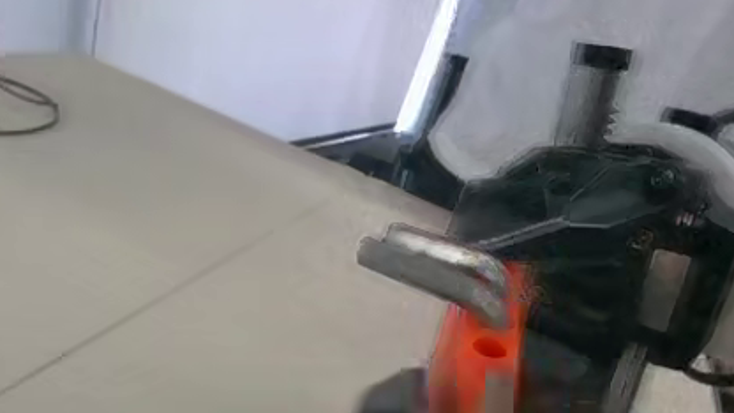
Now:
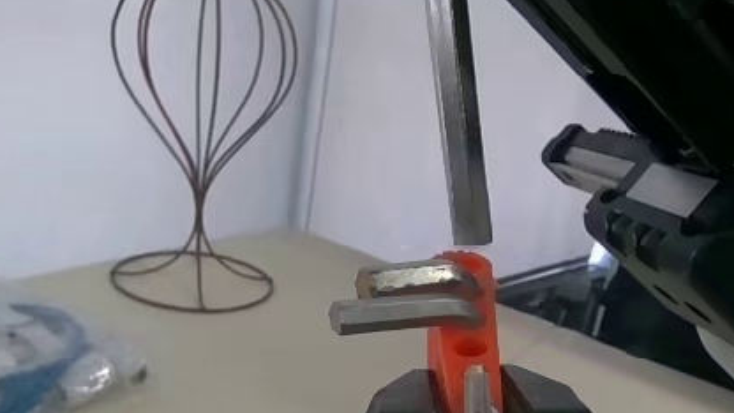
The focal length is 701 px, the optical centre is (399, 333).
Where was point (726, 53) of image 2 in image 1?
moved
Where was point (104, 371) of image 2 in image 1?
out of view
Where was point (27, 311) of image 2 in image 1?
out of view
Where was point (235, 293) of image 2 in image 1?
[12, 116]
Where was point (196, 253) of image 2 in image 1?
out of view
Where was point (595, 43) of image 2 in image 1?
on the gripper
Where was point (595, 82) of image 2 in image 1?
on the gripper
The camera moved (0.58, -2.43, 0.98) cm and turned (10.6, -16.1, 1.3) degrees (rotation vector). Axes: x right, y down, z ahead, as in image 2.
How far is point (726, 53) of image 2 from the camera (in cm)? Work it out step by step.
In image 1: it moved, so can't triangulate
Estimated depth ≈ 8.6 cm
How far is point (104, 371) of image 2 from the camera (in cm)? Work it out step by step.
In image 1: out of view, so can't triangulate
Estimated depth ≈ 46.9 cm
